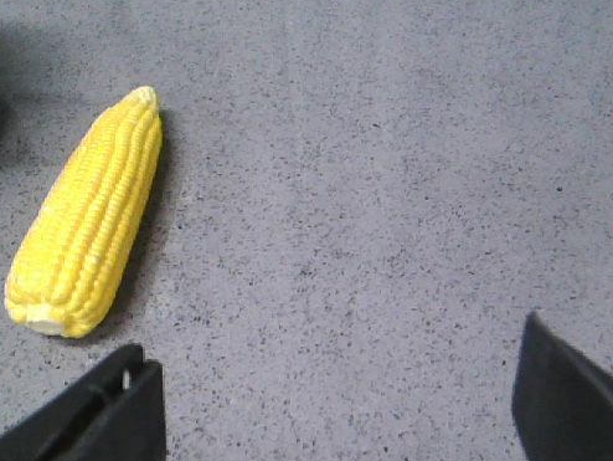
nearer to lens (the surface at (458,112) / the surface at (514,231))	surface at (514,231)
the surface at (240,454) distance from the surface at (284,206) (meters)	0.150
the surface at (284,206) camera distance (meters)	0.375
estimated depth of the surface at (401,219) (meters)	0.365
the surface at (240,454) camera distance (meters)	0.279
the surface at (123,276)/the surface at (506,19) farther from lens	surface at (506,19)
